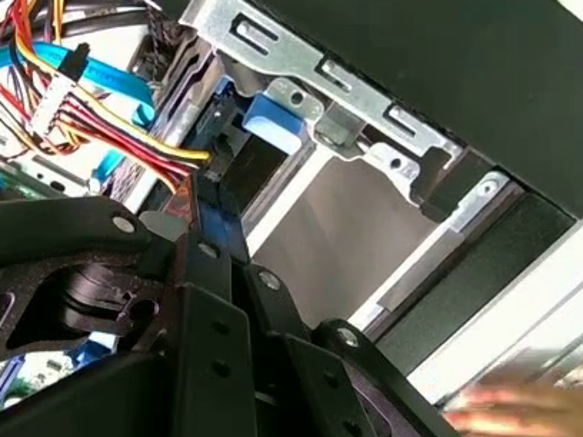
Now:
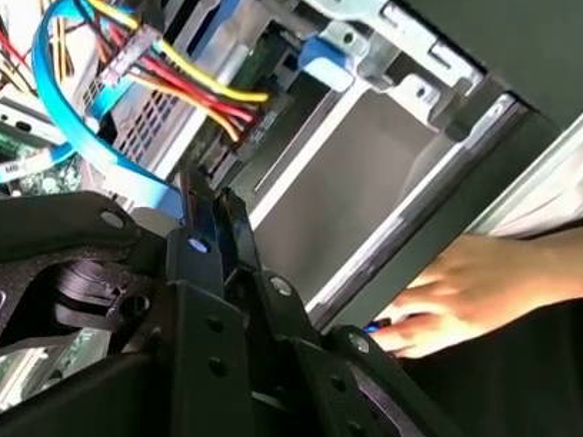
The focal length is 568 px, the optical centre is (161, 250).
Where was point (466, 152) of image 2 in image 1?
[454, 234]
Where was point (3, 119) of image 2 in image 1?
[39, 177]
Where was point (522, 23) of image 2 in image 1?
[494, 87]
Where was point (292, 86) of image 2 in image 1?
[244, 148]
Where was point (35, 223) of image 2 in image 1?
on the gripper
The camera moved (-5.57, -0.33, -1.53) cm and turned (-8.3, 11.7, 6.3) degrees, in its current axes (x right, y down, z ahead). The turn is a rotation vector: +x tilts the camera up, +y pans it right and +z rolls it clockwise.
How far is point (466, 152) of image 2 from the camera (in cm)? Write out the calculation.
Match in image 1: (454, 234)
Lens distortion: small
Without the rotation = (454, 234) rotated by (8.3, -11.7, -6.3) degrees = (316, 131)
Parallax in x = 316 - 466 = -150 px
Pixels from centre = 316 - 161 = 155 px
Depth = (focal length * move right - pixels from centre * move ahead) / parallax = (568 * (-5.57) - 155 * (-1.53)) / (-150) = (-3163.76 - (-237.15)) / (-150) = -2926.61 / (-150) = 19.5 cm
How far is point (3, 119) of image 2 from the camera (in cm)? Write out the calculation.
Match in image 1: (39, 177)
Lens distortion: small
Without the rotation = (39, 177) rotated by (8.3, -11.7, -6.3) degrees = (-109, 105)
Parallax in x = -109 - 3 = -112 px
Pixels from centre = -109 - 161 = -270 px
Depth = (focal length * move right - pixels from centre * move ahead) / parallax = (568 * (-5.57) - (-270) * (-1.53)) / (-112) = (-3163.76 - 413.1) / (-112) = -3576.86 / (-112) = 31.9 cm
